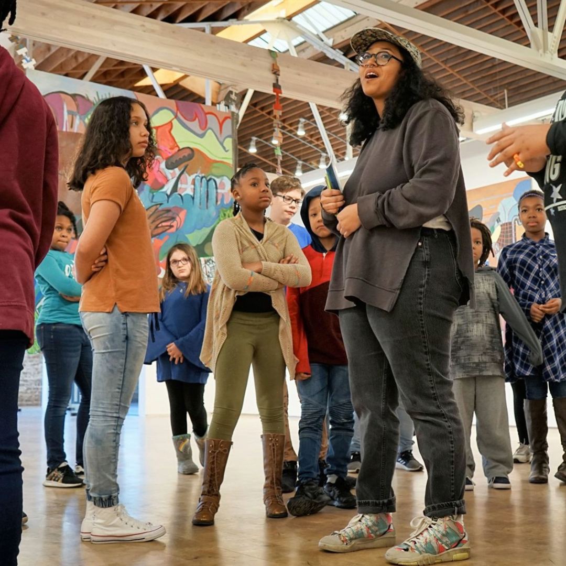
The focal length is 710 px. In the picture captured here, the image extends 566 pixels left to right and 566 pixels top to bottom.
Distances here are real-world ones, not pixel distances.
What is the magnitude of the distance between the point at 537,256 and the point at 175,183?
3.16m

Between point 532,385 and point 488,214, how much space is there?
5.01 metres

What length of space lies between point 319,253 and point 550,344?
144 centimetres

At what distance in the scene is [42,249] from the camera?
57.0 inches

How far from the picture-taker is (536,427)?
389 cm

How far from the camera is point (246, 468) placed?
4.29 m

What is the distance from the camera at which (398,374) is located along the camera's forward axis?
2.06m

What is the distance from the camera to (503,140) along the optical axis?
1577 mm

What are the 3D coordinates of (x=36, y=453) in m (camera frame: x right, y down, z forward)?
(-1.79, 1.23, 5.16)

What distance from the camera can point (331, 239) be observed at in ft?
10.9

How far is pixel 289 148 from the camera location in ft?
39.7

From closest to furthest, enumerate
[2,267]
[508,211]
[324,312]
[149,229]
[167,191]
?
[2,267] → [149,229] → [324,312] → [167,191] → [508,211]

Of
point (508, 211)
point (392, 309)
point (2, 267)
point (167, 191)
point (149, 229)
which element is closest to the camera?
point (2, 267)

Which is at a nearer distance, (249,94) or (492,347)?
(492,347)

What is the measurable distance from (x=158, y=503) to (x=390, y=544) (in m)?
1.24

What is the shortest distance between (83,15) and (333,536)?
5.42 meters

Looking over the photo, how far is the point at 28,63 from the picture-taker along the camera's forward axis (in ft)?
19.6

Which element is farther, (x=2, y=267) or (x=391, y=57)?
(x=391, y=57)

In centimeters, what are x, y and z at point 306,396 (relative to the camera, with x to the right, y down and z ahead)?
(10, 50, 311)

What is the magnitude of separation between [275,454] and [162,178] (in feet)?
12.0

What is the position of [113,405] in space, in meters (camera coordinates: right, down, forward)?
(-0.56, 0.41, 2.36)

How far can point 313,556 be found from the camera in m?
2.11

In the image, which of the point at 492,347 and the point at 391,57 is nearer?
the point at 391,57
